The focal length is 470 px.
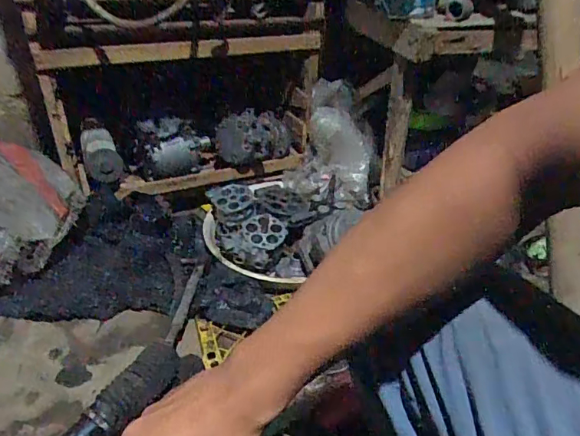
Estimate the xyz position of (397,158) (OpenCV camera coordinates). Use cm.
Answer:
(23.9, -13.2, 103.5)

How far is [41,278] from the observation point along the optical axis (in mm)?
884

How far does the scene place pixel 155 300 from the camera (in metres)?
0.93

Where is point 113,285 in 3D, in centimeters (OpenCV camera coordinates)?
(-34.3, 13.2, 91.0)

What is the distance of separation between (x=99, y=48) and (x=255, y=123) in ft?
1.24

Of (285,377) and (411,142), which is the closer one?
(285,377)

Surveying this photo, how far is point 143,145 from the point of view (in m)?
1.07

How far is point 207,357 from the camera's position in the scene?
828 mm

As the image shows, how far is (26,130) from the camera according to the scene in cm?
111.8

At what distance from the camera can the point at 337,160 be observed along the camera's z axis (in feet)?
3.86

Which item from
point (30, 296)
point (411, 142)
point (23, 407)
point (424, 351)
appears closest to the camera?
point (424, 351)

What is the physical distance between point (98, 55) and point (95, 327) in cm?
50.5

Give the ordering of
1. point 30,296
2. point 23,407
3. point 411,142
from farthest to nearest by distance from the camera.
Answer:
point 411,142 > point 30,296 > point 23,407

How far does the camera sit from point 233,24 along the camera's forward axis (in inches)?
35.28

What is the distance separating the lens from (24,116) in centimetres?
111.0

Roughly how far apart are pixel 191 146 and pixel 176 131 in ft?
0.18

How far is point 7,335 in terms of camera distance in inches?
33.62

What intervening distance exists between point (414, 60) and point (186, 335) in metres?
0.65

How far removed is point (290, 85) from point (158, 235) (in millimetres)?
466

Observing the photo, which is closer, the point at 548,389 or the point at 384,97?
the point at 548,389

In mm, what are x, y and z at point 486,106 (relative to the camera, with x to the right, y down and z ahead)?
(422, -240, 1006)

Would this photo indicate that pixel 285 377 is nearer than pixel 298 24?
Yes

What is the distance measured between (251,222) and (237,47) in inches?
14.12
